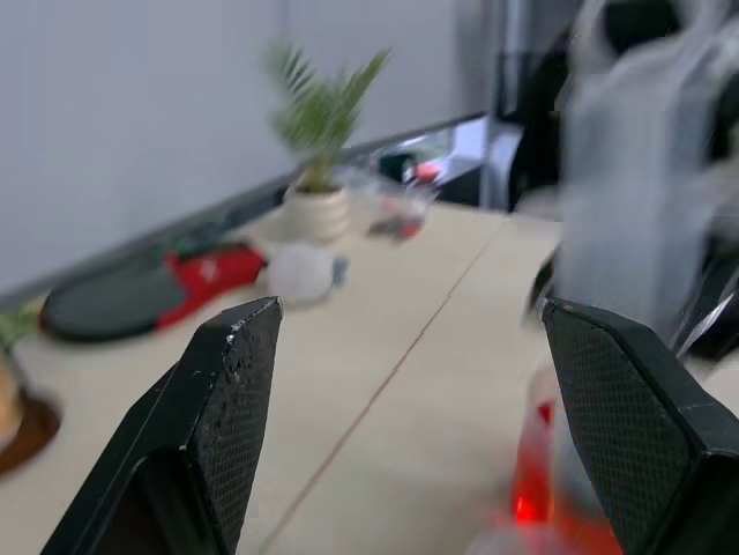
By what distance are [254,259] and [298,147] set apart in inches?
6.44

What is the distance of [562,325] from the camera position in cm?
9.3

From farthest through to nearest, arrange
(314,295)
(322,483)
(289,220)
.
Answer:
(289,220)
(314,295)
(322,483)

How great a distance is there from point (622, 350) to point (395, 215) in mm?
654

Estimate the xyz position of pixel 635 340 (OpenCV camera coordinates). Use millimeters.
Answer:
(44, 10, 74)

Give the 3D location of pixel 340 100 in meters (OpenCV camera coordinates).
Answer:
(-0.039, -0.241, 0.610)

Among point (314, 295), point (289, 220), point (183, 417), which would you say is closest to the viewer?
point (183, 417)

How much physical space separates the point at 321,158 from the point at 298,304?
0.24 metres

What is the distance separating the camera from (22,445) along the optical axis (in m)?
0.34

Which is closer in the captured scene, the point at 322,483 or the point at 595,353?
the point at 595,353

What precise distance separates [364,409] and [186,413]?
342 millimetres

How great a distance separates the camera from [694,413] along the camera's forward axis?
6.1 cm

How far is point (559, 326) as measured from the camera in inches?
3.71

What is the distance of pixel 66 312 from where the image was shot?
0.48 m

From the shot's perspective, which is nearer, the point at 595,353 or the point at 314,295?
the point at 595,353

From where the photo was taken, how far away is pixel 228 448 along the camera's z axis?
69 mm

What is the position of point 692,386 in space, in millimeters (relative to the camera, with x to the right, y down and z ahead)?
(46, 15, 65)

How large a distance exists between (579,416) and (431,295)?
0.46 metres

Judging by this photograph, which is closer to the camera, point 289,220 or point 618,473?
point 618,473

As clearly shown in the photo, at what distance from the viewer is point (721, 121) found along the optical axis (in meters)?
0.15

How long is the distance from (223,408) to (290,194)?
0.60 m

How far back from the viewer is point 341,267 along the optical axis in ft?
1.72

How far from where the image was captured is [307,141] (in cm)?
59.9
